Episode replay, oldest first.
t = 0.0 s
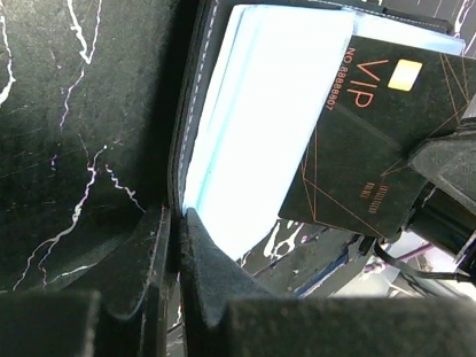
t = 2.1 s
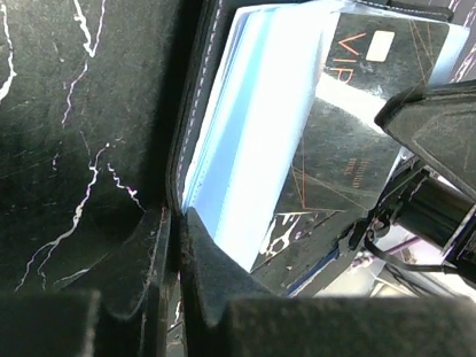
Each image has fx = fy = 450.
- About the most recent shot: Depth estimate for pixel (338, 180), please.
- around 22.0cm
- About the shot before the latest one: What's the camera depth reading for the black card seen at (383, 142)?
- around 18.5cm
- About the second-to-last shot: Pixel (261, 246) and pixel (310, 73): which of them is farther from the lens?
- pixel (261, 246)
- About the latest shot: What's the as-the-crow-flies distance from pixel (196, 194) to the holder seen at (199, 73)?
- around 4.2cm
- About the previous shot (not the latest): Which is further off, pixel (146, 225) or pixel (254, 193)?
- pixel (254, 193)
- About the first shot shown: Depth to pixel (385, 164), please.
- around 19.1cm
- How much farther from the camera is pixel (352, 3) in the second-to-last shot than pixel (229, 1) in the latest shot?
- 6.1cm
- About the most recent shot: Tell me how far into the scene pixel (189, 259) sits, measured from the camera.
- around 9.8cm
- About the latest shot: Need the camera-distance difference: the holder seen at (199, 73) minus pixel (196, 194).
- around -2.6cm
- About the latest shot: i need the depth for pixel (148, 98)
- around 11.5cm
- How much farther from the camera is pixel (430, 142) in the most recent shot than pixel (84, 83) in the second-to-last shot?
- 8.6cm
